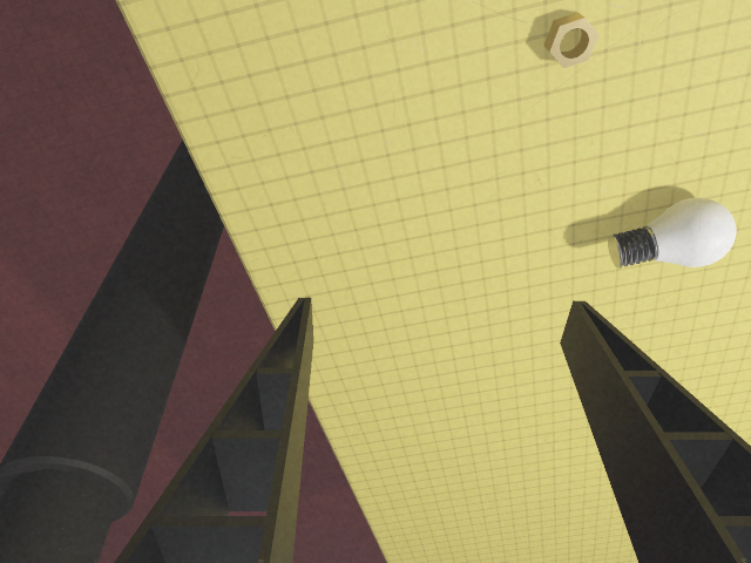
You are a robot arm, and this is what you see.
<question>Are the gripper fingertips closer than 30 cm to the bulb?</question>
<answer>Yes.</answer>
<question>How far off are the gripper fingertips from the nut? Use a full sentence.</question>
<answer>Distance from the claw tips to the nut is estimated at 13.8 cm.</answer>
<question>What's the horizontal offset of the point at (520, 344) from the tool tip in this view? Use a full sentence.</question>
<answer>For the fingers to line up with the point at (520, 344), the hand should shift 7.1 cm to the right.</answer>
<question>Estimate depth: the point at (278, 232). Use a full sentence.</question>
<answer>From the viewpoint of this photo, the point at (278, 232) is 26.1 cm away.</answer>
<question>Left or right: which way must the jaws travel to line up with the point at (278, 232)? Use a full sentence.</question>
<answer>From the hand's current position, the point at (278, 232) is to the left.</answer>
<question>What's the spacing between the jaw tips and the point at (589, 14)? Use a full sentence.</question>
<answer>The gap from the gripper tips to the point at (589, 14) is around 14.5 cm.</answer>
